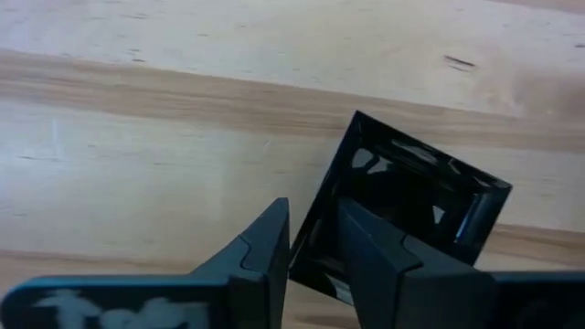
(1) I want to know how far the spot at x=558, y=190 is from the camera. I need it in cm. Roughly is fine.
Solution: about 12cm
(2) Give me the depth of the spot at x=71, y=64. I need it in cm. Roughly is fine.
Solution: about 11cm
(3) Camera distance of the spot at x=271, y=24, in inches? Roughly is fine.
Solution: about 4in
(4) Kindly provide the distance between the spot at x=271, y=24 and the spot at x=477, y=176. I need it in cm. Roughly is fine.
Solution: about 9cm
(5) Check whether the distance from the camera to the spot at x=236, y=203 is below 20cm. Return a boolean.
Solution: true
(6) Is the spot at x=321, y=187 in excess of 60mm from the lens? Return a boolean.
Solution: true
